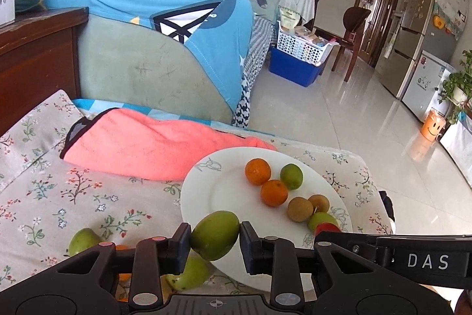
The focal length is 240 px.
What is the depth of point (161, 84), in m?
0.405
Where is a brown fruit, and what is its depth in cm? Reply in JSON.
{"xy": [301, 209], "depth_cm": 25.6}
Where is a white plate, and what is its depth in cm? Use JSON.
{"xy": [216, 184], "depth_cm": 28.5}
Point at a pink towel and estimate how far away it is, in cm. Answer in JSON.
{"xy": [123, 141], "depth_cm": 29.3}
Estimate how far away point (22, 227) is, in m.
0.194
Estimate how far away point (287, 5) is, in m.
1.872
